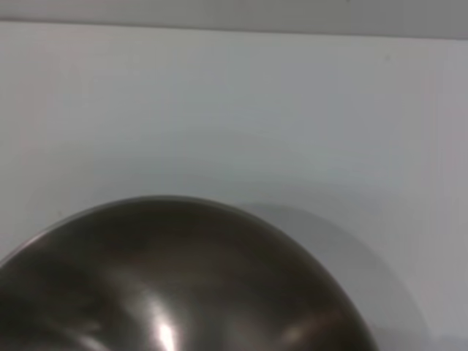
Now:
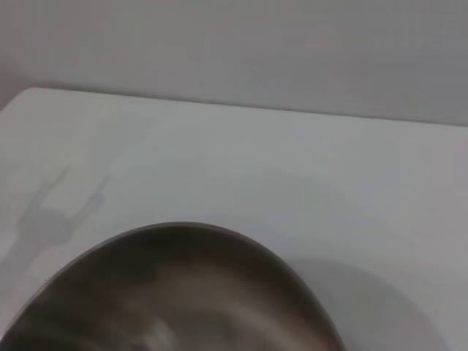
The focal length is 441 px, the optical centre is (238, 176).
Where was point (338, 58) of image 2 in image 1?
out of view
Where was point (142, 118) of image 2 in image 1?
out of view
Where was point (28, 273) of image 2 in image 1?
out of view
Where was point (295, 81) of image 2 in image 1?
out of view
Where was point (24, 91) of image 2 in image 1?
out of view
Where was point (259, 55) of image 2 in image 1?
out of view
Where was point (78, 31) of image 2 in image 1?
out of view
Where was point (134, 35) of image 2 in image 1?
out of view
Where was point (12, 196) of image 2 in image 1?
out of view
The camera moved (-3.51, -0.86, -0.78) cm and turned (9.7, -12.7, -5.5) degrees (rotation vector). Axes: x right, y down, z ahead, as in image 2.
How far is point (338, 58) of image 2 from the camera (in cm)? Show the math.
Same point in image 1: out of view, so can't triangulate
Depth: about 37.2 cm
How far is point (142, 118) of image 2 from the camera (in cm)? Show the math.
Same point in image 1: out of view, so can't triangulate
Depth: about 55.0 cm
